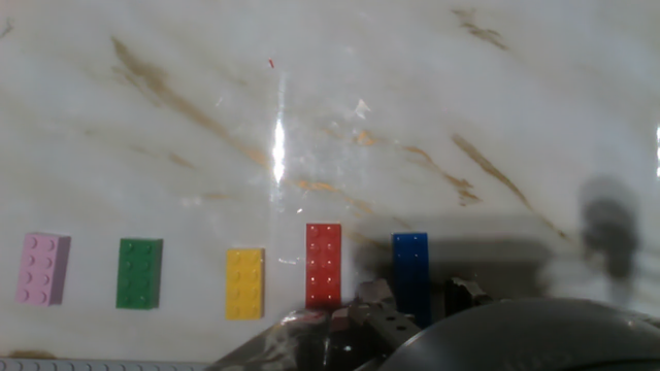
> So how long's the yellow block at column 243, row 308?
Around 3 centimetres.
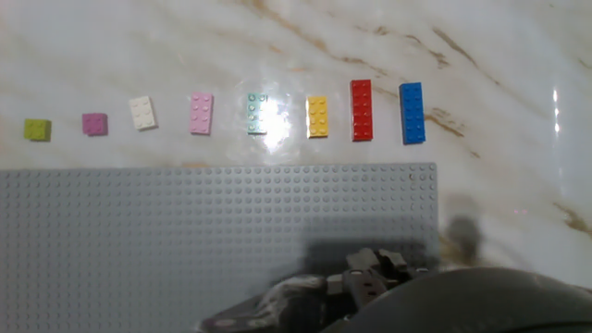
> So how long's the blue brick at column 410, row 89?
Around 5 centimetres.
